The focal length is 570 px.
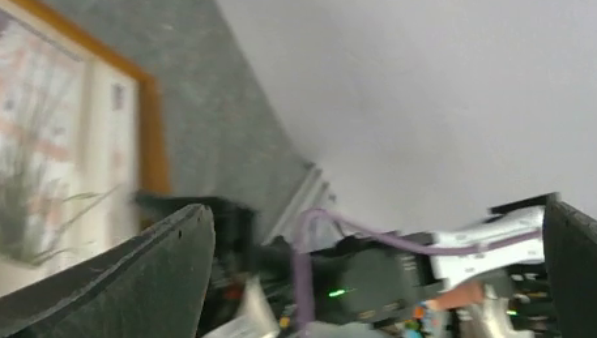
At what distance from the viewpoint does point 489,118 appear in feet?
2.968

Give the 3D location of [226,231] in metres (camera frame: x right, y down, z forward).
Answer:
(-0.058, 0.051, 0.488)

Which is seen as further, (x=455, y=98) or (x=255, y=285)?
(x=455, y=98)

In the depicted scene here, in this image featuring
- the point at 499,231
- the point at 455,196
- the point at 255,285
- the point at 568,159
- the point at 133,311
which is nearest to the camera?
the point at 133,311

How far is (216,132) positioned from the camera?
83.4 centimetres

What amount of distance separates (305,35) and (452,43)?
0.798ft

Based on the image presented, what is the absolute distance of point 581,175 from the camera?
90.5 cm

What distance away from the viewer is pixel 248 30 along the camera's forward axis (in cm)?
95.9

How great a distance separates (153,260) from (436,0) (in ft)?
2.652

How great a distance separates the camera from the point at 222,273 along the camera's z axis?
1.510 feet

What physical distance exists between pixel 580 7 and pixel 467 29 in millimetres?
170

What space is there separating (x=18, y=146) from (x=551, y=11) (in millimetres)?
702

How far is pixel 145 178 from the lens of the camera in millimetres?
686

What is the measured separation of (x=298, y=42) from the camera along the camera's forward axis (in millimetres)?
943

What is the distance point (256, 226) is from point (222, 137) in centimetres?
36.0

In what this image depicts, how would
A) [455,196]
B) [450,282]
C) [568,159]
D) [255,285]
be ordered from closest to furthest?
[255,285], [450,282], [568,159], [455,196]

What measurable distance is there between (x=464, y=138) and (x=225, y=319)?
62.2cm

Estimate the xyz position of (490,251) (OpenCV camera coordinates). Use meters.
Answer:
(0.201, 0.087, 0.575)

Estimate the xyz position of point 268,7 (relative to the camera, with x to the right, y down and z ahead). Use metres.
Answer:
(-0.047, -0.265, 0.926)

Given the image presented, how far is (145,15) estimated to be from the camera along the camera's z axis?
0.771 meters

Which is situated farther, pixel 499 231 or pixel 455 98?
pixel 455 98

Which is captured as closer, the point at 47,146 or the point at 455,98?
the point at 47,146

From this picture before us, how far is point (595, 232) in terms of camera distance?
0.339ft
